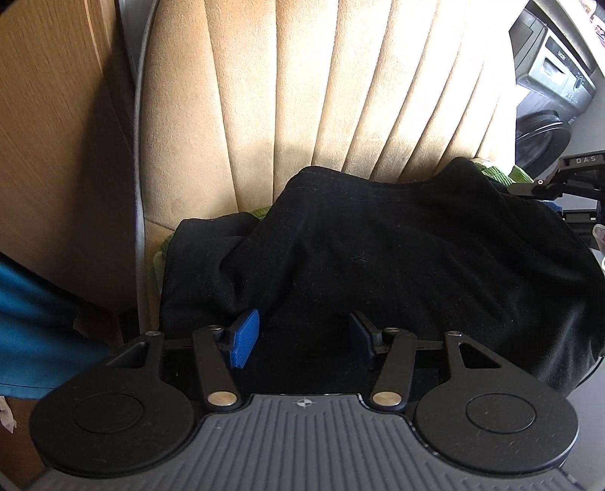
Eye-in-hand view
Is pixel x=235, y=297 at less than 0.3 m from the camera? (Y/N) Y.
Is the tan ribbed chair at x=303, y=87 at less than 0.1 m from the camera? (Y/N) N.
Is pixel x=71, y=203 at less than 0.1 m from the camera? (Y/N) N.
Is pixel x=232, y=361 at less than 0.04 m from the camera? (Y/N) N.
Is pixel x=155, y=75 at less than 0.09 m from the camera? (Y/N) N.
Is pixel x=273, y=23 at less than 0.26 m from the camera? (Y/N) Y.
